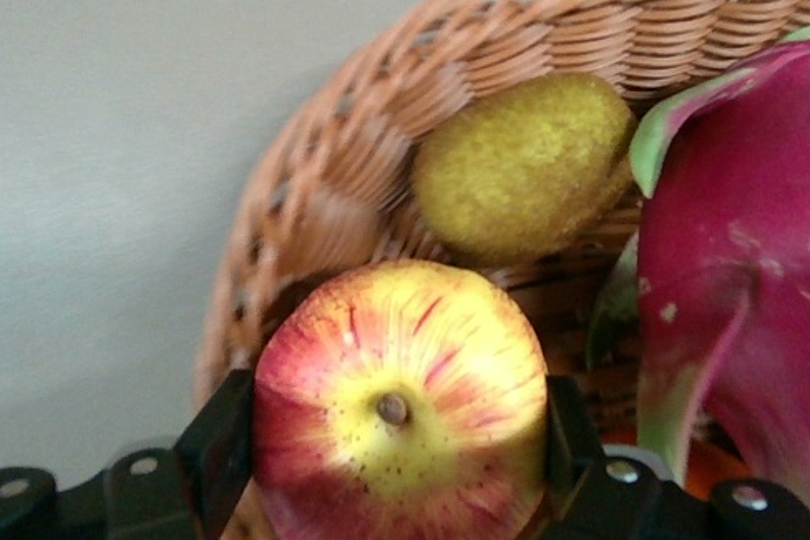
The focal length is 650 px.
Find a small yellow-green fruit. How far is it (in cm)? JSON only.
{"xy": [522, 163], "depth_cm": 16.8}
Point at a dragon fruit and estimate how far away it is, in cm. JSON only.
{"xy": [809, 260], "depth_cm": 14.3}
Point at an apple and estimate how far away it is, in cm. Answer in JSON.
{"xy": [399, 411], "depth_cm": 13.1}
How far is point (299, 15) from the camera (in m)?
0.230
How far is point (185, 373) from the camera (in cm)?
22.8
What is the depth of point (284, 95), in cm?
23.0
